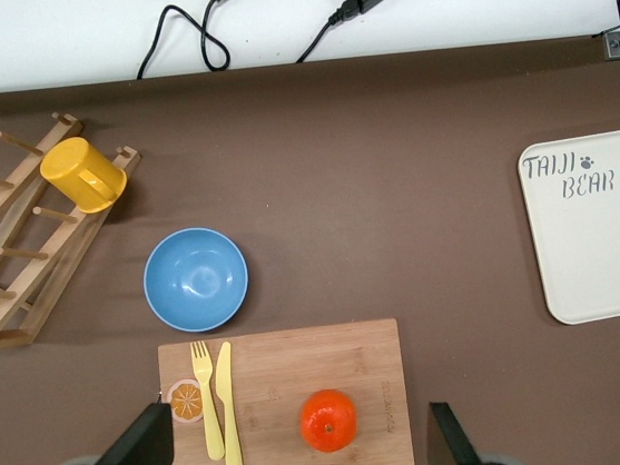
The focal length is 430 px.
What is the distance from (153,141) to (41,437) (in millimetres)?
440

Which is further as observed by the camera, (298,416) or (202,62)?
(202,62)

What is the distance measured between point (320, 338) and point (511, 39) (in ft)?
1.75

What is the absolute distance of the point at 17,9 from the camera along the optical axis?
65.4 cm

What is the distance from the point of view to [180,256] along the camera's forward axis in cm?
59.5

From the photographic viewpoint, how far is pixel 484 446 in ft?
1.88

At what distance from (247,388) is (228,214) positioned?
24.5 cm

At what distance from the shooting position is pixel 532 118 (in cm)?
63.7

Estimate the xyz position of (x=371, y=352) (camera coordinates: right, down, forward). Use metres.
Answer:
(0.084, 0.164, 0.581)

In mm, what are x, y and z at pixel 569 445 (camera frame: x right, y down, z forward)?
(361, 297, 569)

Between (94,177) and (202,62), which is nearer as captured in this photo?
(94,177)

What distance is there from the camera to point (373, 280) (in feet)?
2.00

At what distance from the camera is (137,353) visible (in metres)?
0.60

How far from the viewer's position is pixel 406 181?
62.9 cm

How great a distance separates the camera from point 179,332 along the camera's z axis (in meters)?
0.61

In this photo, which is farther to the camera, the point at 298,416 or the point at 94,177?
the point at 298,416

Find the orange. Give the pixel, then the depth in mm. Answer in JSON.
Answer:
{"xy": [327, 421], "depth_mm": 518}

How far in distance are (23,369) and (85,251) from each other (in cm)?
18.2
